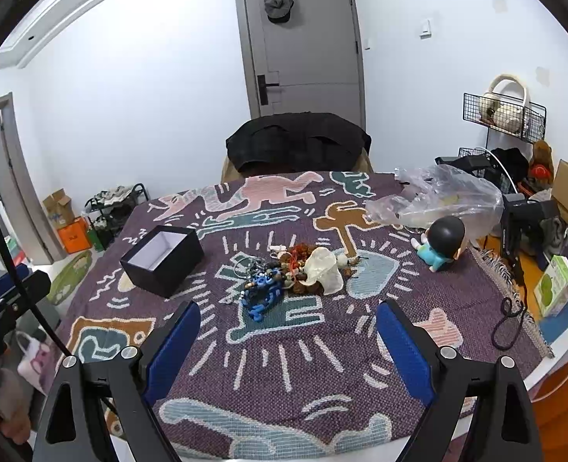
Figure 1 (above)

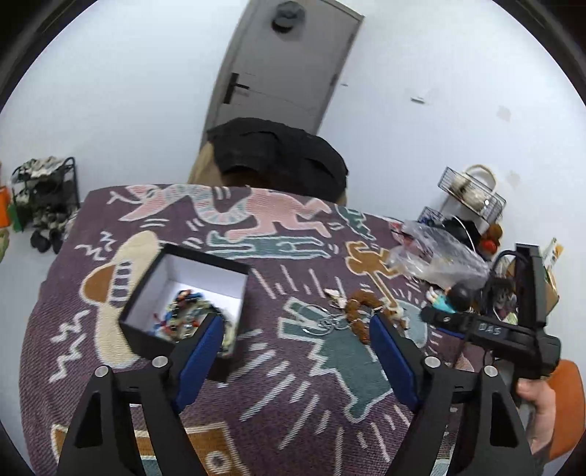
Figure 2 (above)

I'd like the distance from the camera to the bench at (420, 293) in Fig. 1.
Approx. 28.6 centimeters
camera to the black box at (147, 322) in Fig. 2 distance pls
Approx. 19.3 centimeters
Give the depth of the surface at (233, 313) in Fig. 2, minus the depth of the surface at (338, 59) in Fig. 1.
-116.2 centimeters
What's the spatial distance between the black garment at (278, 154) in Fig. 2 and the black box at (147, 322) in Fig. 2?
Approx. 59.5 centimeters
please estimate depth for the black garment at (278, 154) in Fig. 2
Approx. 64.0 centimeters
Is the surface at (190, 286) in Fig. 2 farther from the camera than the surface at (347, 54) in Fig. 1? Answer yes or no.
No
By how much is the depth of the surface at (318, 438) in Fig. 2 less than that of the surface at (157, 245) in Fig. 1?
26.4 centimeters
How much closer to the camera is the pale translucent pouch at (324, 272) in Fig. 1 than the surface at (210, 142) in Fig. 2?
26.2 centimeters
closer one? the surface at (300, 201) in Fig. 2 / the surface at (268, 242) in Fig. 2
The surface at (268, 242) in Fig. 2
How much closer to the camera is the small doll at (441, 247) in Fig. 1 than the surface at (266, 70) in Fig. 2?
87.5 centimeters
